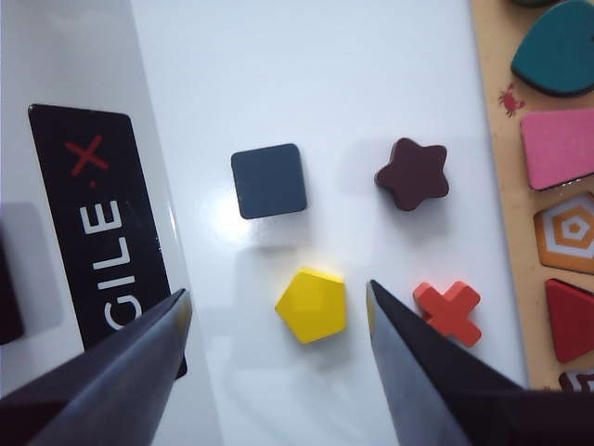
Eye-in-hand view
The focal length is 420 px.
From the camera's view, is the claim 'the brown star block @ column 413, row 177 is not left of the navy-grey cube @ column 269, row 172' mistaken?
No.
If this photo were rotated a quarter turn clockwise, would the navy-grey cube @ column 269, row 172 end up below or above the brown star block @ column 413, row 177?
Above.
Hit the wooden puzzle board @ column 502, row 22 sideways toward the nearest side edge of the frame. Which way is that, right or left?
Right.
